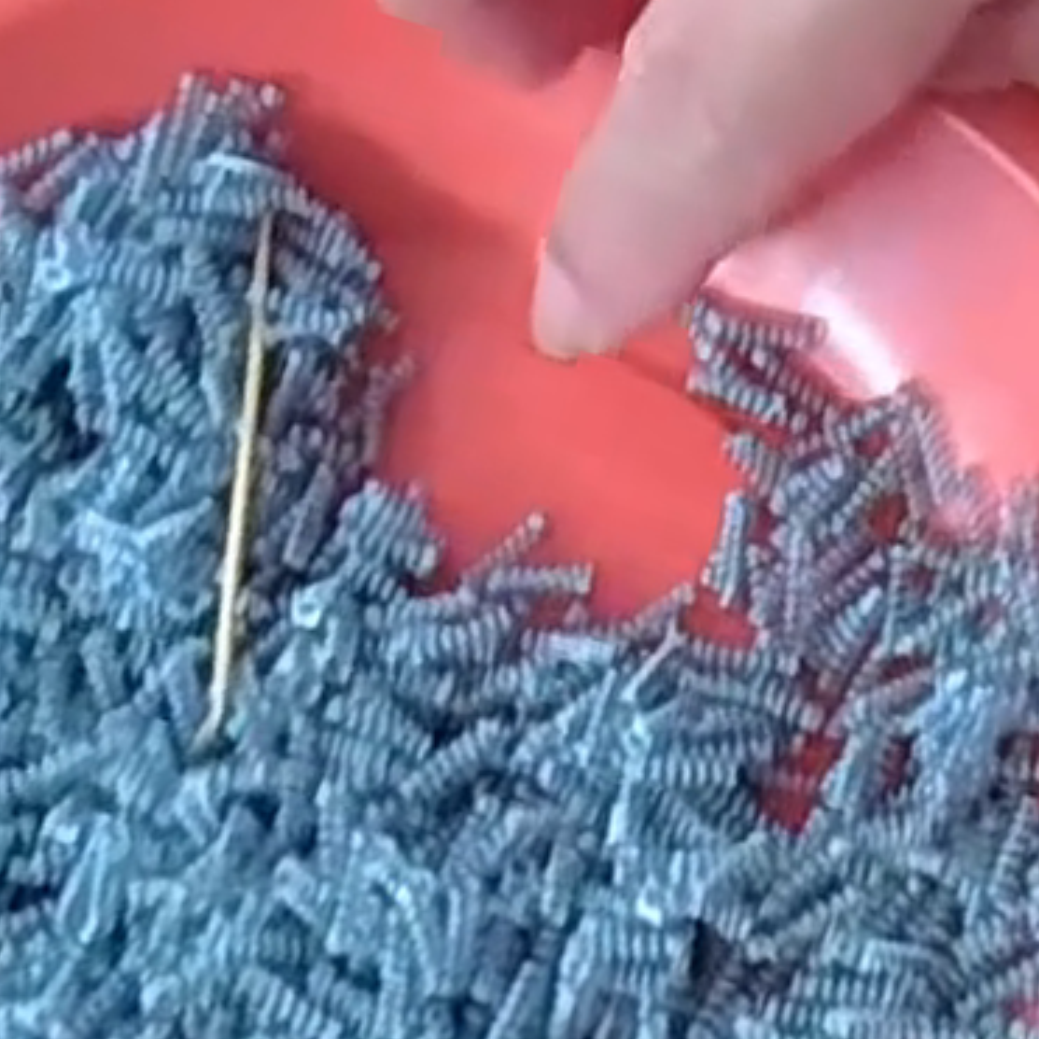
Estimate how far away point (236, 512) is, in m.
0.206
